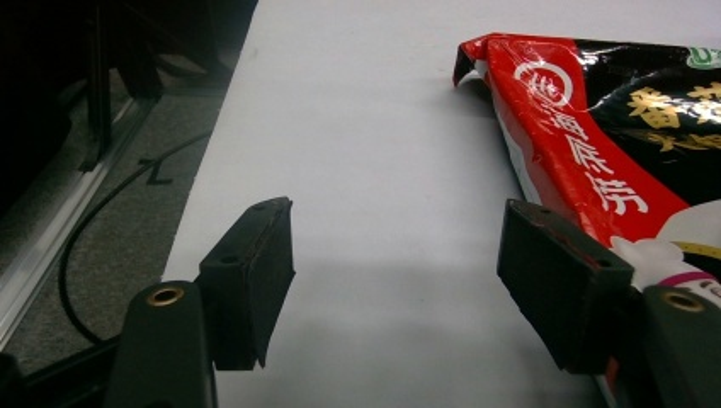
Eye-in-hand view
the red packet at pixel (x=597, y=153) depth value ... 14.2 centimeters
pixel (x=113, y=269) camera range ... 80.5 centimeters
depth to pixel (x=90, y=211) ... 89.9 centimeters
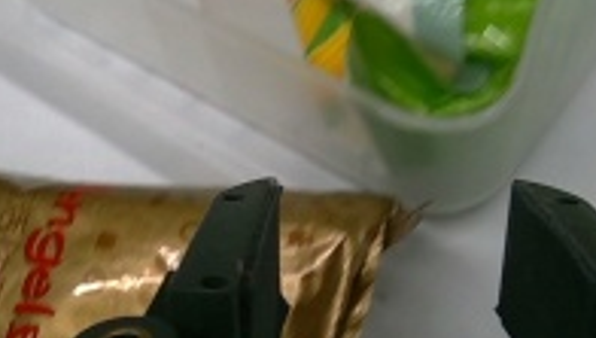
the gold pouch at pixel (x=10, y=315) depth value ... 16.2 centimeters
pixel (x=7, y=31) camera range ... 27.5 centimeters
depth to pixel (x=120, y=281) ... 15.8 centimeters
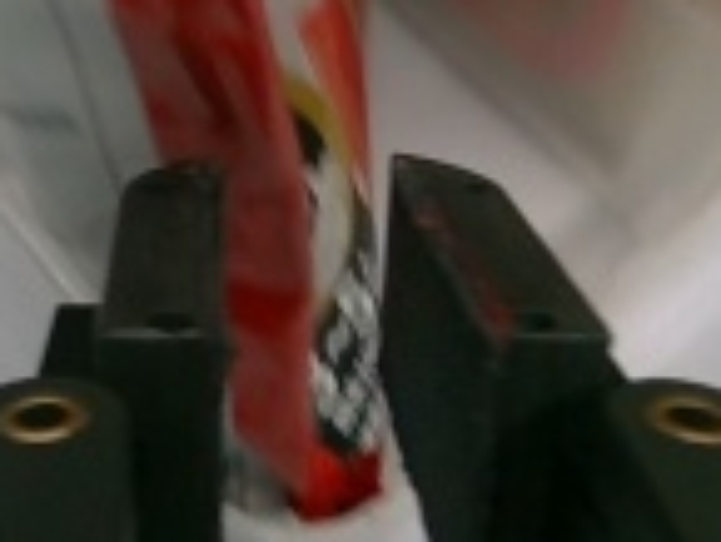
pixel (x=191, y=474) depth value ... 7.3 centimeters
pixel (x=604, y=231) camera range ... 23.3 centimeters
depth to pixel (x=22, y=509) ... 5.9 centimeters
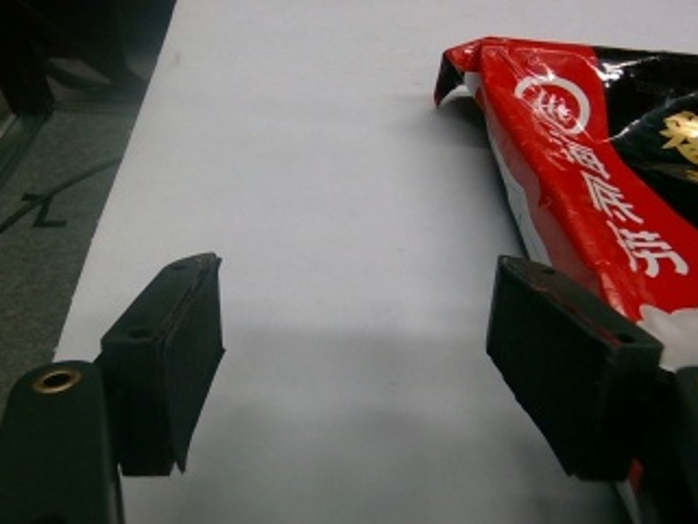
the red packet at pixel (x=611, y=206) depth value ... 14.1 centimeters
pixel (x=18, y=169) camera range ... 99.5 centimeters
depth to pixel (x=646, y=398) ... 6.9 centimeters
